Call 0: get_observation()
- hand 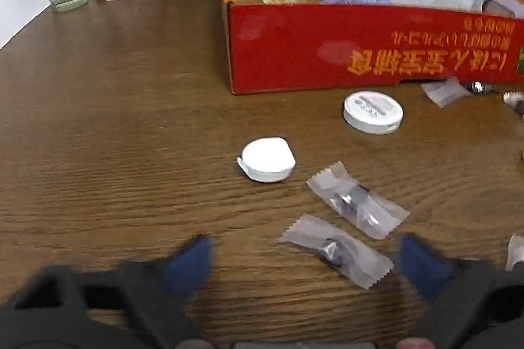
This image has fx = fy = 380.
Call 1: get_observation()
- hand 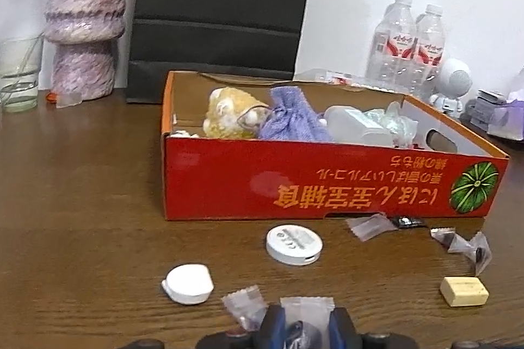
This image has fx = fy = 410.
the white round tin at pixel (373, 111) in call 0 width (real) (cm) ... 4.2
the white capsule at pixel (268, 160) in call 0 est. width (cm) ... 2.9
